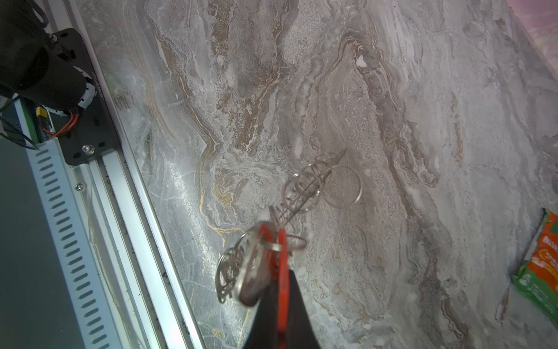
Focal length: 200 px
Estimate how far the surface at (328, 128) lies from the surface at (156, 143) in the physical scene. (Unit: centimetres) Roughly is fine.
Straight line: 26 centimetres.
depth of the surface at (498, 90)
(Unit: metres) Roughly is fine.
Close to 0.34 metres.
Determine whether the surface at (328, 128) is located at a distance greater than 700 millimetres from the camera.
No
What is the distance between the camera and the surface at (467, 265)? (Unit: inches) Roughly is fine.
I'd say 12 inches.
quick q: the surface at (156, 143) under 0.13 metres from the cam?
No
